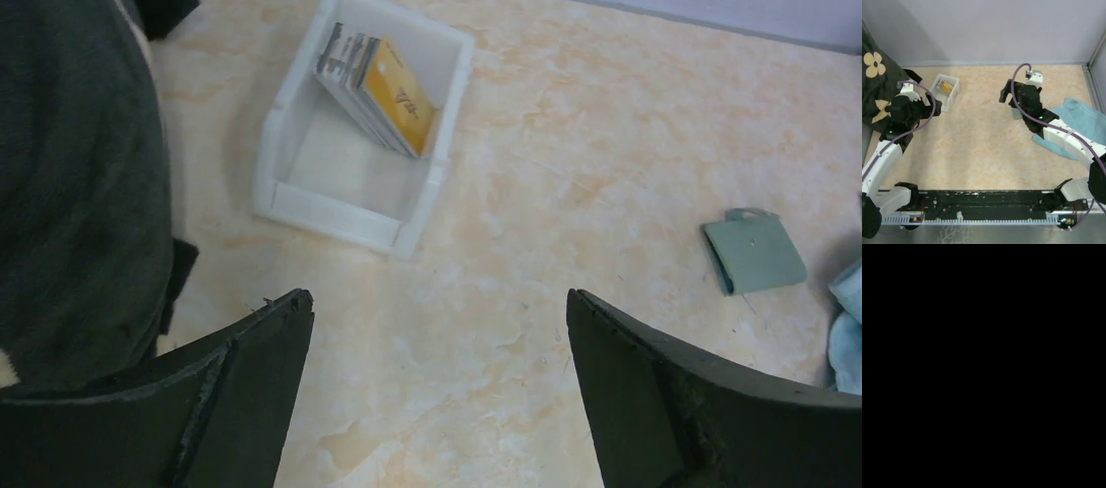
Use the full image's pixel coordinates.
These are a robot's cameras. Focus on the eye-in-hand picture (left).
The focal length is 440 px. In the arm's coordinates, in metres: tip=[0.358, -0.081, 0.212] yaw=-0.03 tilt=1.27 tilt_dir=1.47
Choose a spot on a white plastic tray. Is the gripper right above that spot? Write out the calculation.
White plastic tray: pixel (327, 218)
Going straight down, the gripper lands at: (372, 368)
Offset right in the image ~ -0.044 m
Offset up in the image ~ 0.097 m
Image right, in the arm's axes = (cos(yaw), sin(yaw)) = (cos(-0.03), sin(-0.03)) = (1.000, -0.030)
Image up, in the arm's axes = (-sin(yaw), cos(yaw)) = (0.030, 1.000)
Move = offset right * image right + offset up * image up = -0.044 * (1.000, -0.030) + 0.097 * (0.030, 1.000) = (-0.041, 0.098) m
New position = tip + move = (0.358, -0.081) + (-0.041, 0.098) = (0.317, 0.017) m
Length of the move = sqrt((-0.041)**2 + 0.098**2) = 0.106 m
Lined up (within 0.02 m)? 0.106 >= 0.02, so no
